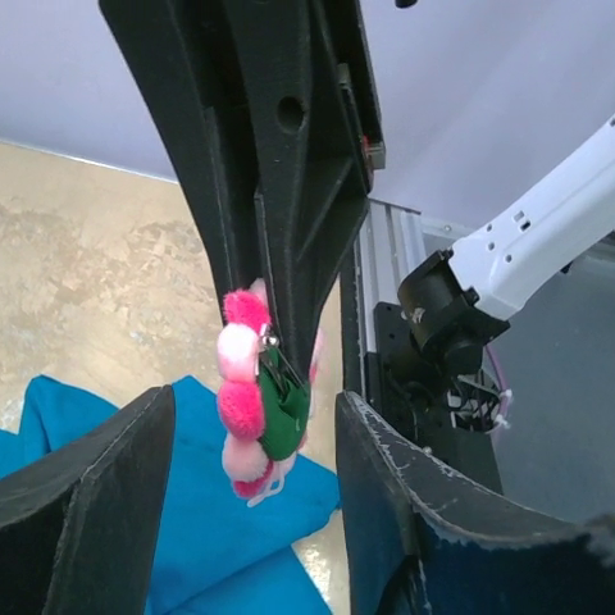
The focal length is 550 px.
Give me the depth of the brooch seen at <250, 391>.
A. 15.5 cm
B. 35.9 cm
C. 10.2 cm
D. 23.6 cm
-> A
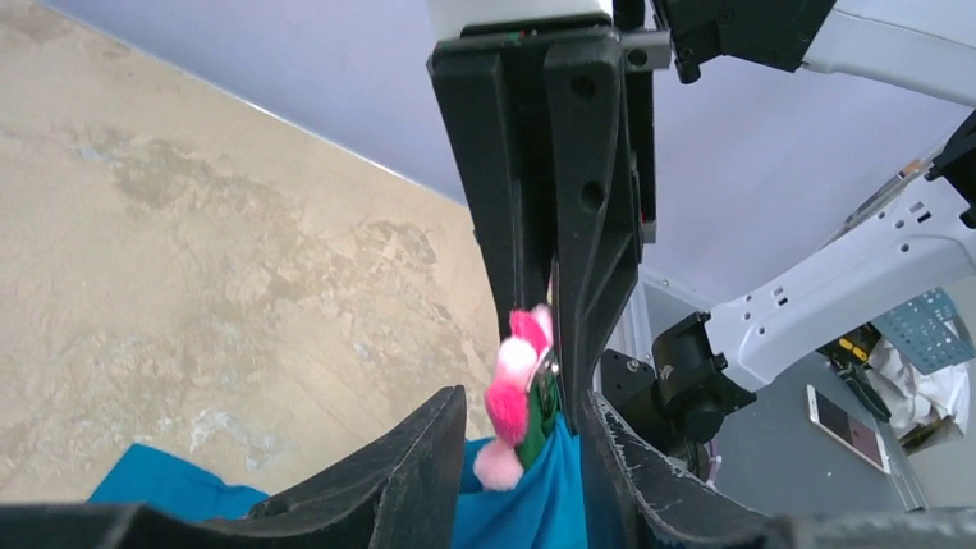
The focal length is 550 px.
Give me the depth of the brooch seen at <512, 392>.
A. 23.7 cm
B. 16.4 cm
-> B
